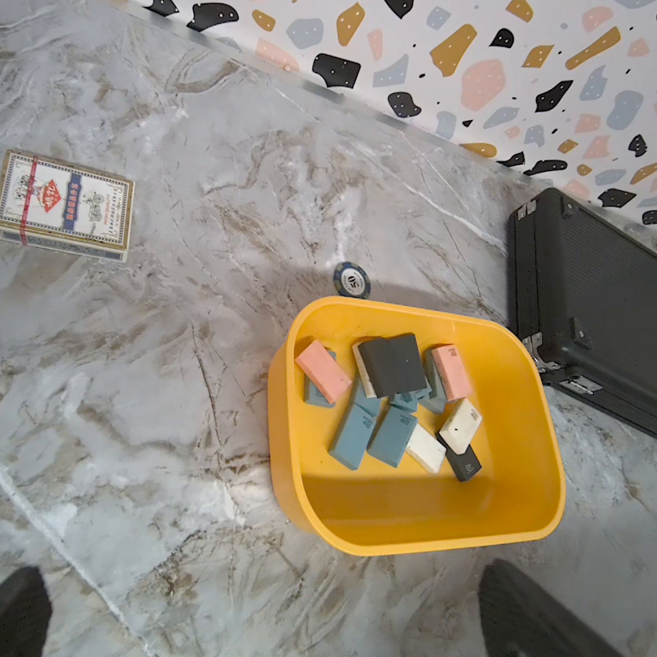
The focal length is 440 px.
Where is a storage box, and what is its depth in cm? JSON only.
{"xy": [75, 214], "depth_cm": 31.1}
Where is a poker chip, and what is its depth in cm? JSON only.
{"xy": [351, 278], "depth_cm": 41.3}
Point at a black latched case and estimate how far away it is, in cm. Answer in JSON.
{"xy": [614, 318], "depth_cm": 45.9}
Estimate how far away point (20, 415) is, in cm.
27.5
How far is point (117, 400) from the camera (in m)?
0.300
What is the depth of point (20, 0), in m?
0.374
